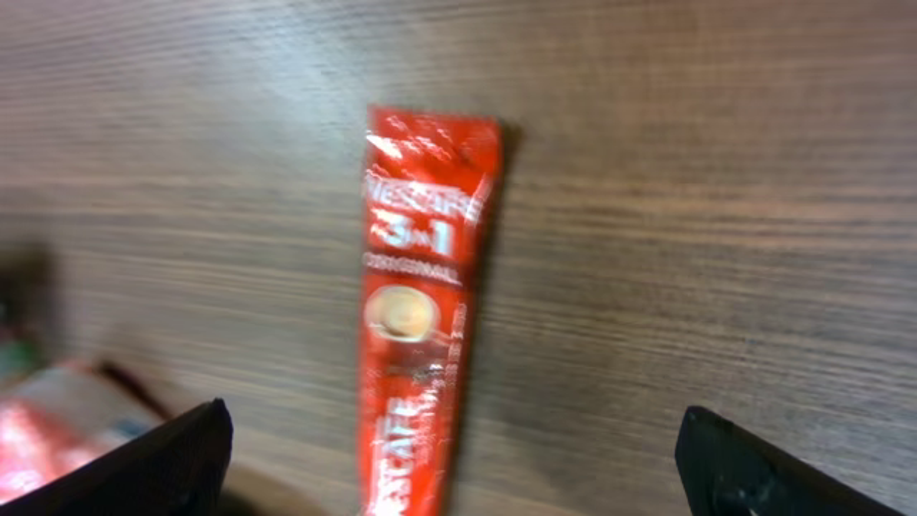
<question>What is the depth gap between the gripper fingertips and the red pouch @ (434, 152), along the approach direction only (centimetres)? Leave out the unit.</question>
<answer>4.4</answer>
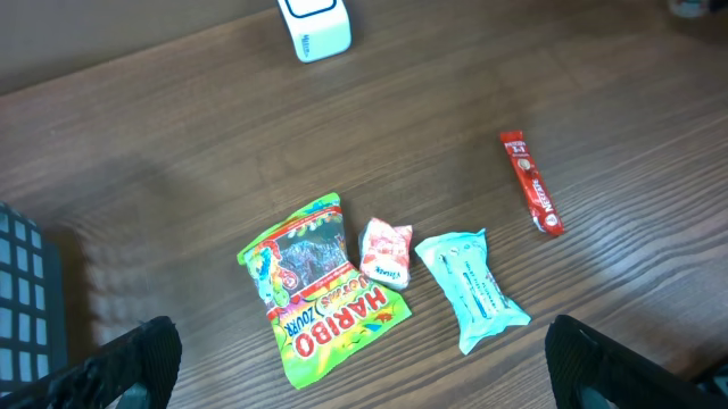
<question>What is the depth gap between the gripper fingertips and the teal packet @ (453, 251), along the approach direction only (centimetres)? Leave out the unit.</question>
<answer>26.9</answer>
